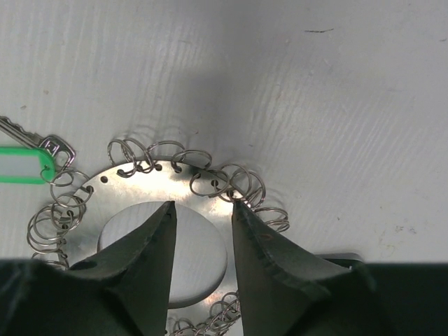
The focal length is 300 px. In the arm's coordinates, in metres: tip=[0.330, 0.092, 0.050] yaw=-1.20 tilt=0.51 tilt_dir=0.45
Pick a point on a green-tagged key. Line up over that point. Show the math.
Green-tagged key: at (15, 164)
Spot straight below the gripper: (206, 180)
Offset right in the picture ≈ -0.115 m
Offset up in the picture ≈ 0.009 m
Picture right, in the arm's axes = (cos(yaw), sin(yaw)) = (cos(-1.20), sin(-1.20)) = (0.362, -0.932)
Picture up, in the arm's axes = (-sin(yaw), cos(yaw)) = (0.932, 0.362)
Move = offset right × picture right + offset up × picture up = -0.115 × (0.362, -0.932) + 0.009 × (0.932, 0.362) = (-0.033, 0.110) m
Goal = tip + move = (0.330, 0.092) + (-0.033, 0.110) = (0.297, 0.202) m
Length of the move = √((-0.033)² + 0.110²) = 0.115 m
Lined up already (within 0.02 m)? 0.115 ≥ 0.02, so no
